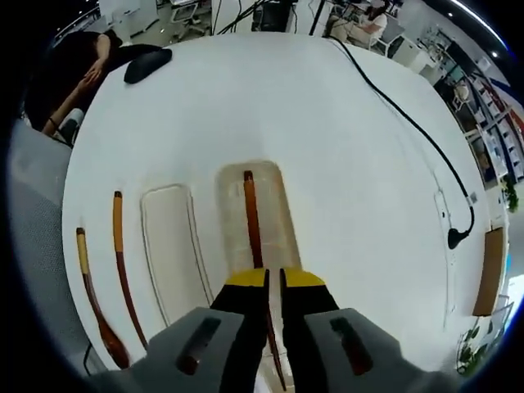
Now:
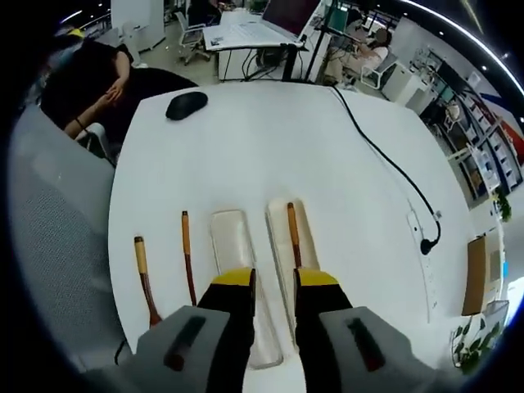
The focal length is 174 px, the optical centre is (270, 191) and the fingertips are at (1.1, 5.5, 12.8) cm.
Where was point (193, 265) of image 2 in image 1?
[126, 265]
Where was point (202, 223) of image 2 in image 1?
[136, 205]
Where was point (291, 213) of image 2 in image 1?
[250, 186]
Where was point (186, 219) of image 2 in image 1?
[119, 203]
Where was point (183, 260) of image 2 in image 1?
[115, 259]
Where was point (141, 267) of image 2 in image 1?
[83, 265]
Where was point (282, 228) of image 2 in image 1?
[234, 205]
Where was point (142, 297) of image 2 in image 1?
[89, 301]
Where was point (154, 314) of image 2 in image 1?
[101, 321]
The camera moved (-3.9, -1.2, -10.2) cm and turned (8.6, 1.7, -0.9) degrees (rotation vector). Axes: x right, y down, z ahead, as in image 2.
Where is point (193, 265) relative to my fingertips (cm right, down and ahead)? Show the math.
In image 1: (126, 265)
Lens distortion: too large to triangulate
Depth by eye ≈ 19.7 cm
Right of the camera ≈ -10.2 cm
Down from the camera ≈ 9.7 cm
From the fingertips = (right, down, depth) - fingertips = (-10.2, 9.7, 19.7) - (1.1, 5.5, 12.8) = (-11.3, 4.2, 6.9) cm
Would the fingertips close on that exact spot? no
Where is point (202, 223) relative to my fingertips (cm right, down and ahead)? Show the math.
In image 1: (136, 205)
Lens distortion: too large to triangulate
Depth by eye ≈ 22.5 cm
Right of the camera ≈ -9.5 cm
Down from the camera ≈ 4.4 cm
From the fingertips = (right, down, depth) - fingertips = (-9.5, 4.4, 22.5) - (1.1, 5.5, 12.8) = (-10.6, -1.1, 9.7) cm
Would the fingertips close on that exact spot? no
